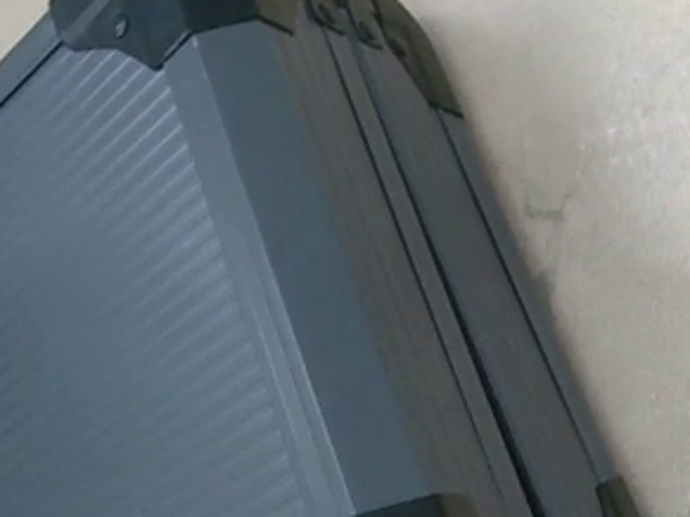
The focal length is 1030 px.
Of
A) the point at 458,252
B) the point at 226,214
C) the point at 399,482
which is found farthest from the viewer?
the point at 458,252

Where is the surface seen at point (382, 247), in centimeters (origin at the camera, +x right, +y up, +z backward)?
(0.9, 0.2, -22.8)

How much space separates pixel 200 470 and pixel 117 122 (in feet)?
0.278

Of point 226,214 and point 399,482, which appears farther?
point 226,214

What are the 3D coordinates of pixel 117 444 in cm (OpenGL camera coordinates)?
(-5.2, -4.4, -24.2)

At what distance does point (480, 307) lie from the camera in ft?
0.818

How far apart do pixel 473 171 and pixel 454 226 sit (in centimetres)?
3.3

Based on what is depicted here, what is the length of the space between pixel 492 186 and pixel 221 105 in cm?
9.2

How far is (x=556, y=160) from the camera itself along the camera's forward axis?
0.292m

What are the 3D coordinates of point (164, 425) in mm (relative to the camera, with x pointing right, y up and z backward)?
(-40, -38, -233)

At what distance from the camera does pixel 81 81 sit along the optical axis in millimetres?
262

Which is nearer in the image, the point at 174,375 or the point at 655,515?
the point at 174,375

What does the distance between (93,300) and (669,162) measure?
0.151 metres

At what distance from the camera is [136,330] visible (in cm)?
24.1

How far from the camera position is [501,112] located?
11.99 inches

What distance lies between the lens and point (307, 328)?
0.691ft

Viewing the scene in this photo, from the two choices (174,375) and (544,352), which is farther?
(544,352)

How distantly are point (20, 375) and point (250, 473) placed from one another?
81mm

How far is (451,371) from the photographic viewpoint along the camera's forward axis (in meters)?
0.221

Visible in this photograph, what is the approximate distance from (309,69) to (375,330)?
6.9 centimetres

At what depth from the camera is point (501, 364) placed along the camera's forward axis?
24.2cm

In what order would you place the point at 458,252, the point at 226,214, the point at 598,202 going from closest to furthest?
the point at 226,214 → the point at 458,252 → the point at 598,202

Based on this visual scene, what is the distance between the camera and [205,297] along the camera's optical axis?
0.228m
